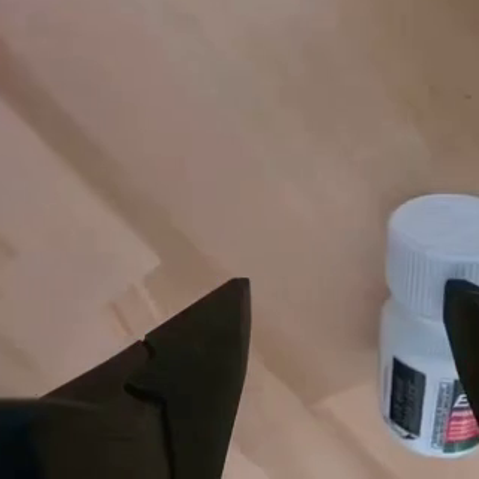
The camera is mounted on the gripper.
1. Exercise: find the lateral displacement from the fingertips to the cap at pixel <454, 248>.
0.9 inches to the right
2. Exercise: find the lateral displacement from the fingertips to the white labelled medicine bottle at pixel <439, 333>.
0.8 inches to the right
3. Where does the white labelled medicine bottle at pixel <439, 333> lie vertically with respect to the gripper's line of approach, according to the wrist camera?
0.5 inches down
